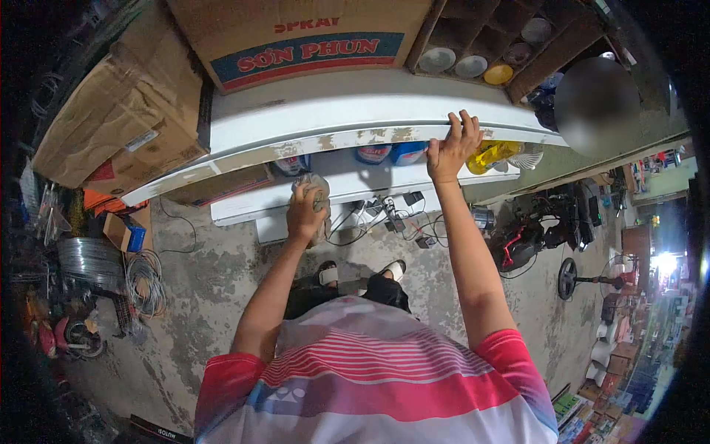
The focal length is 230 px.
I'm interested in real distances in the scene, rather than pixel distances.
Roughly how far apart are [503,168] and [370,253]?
834 mm

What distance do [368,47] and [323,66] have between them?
6.7 centimetres

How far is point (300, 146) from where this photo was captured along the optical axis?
0.277 meters

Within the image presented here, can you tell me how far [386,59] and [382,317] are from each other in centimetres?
39.8

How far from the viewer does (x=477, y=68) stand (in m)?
0.275

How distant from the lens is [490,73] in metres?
0.292

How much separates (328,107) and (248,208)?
1.482ft

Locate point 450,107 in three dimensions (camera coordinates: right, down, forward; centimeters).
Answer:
(15.0, -19.3, 30.1)

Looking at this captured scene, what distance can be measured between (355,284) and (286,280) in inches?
35.26

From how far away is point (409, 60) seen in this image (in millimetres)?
267

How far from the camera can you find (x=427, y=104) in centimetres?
29.9

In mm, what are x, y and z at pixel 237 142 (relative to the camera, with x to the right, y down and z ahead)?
(-154, -113, 252)

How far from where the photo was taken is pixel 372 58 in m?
0.255

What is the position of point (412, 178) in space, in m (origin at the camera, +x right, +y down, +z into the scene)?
(0.171, -0.157, 0.670)

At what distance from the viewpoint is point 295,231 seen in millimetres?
447

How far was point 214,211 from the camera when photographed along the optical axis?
1.961 feet

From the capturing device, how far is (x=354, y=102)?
279 millimetres

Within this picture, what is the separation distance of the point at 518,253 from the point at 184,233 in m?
1.949
